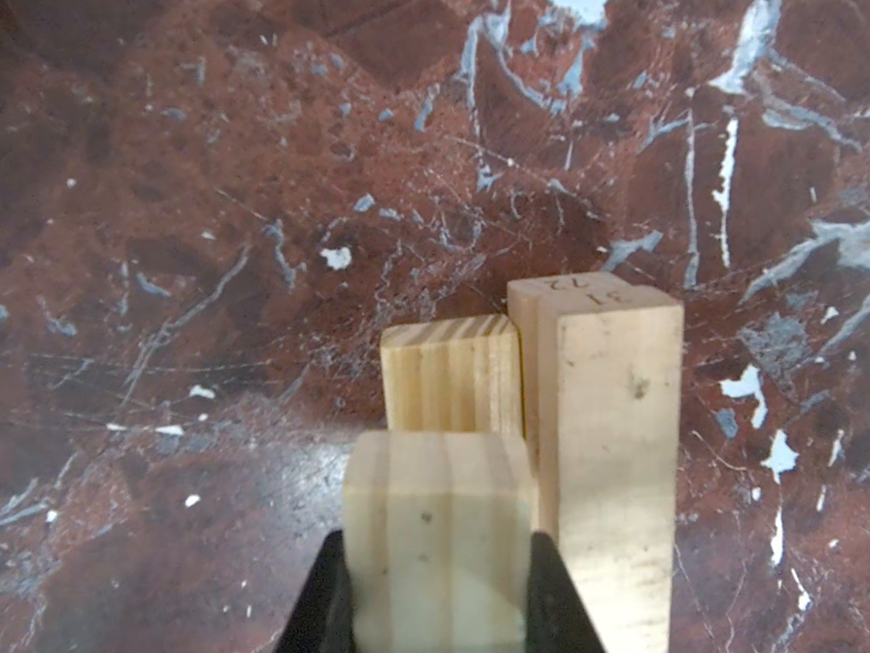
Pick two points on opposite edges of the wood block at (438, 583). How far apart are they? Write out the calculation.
True size ≈ 2.7 cm
Edge pixels: (352, 583), (526, 583)
Size in pixels = 526 - 352 = 174 px
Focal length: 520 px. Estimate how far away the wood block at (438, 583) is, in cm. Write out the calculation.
Depth = focal length × true size / size in pixels = 520 × 2.7 / 174 = 8.1 cm
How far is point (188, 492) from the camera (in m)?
0.123
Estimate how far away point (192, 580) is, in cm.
12.8
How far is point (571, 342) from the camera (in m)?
0.096
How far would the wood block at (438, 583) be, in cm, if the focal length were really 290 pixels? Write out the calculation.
Depth = focal length × true size / size in pixels = 290 × 2.7 / 174 = 4.5 cm
